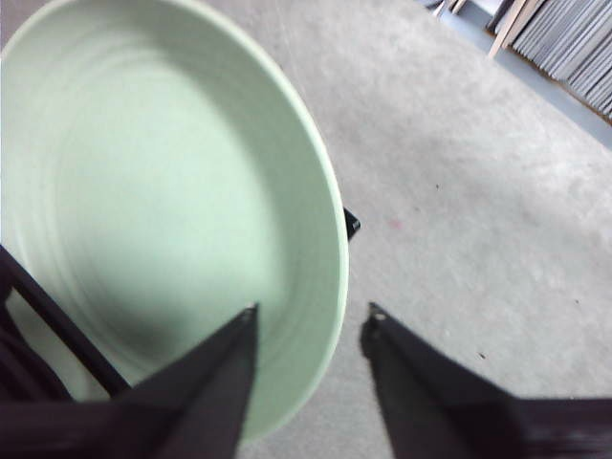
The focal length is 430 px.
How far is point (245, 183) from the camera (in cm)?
19.6
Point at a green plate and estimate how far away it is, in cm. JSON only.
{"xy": [163, 210], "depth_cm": 21.0}
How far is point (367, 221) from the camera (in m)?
0.398
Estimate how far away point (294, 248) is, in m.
0.188
